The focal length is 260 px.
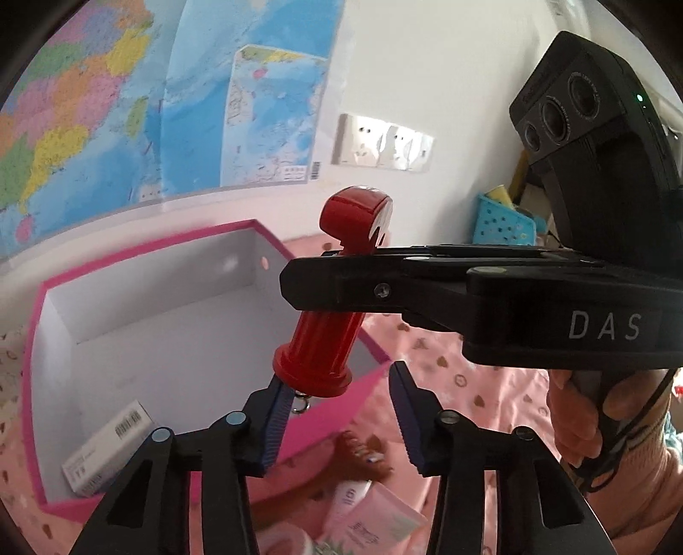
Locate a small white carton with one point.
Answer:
(107, 446)

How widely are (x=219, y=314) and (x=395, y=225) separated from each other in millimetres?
405

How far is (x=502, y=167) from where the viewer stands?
736mm

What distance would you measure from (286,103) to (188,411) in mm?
369

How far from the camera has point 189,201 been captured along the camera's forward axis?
10.35 inches

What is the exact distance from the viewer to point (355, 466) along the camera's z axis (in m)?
0.194

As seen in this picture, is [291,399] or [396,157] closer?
[291,399]

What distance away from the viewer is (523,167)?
82.5 cm

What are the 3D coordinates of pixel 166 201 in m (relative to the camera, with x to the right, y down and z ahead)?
(-0.206, -0.116, 0.242)

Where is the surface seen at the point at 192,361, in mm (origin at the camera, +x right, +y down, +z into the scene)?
(-168, 68, 253)

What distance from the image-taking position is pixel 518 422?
0.265 meters

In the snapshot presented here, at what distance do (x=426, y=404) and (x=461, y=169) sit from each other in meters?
0.684

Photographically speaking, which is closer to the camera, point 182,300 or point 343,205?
point 343,205

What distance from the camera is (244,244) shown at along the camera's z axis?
1.031ft

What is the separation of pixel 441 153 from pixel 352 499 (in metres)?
0.629

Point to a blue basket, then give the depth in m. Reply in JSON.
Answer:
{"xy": [504, 222], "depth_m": 0.676}

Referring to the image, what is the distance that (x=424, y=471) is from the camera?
0.064 m

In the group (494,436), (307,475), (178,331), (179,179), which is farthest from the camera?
(178,331)

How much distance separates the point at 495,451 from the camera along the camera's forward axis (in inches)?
2.35

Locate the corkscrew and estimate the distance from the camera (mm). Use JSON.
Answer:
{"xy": [329, 337], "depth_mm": 94}
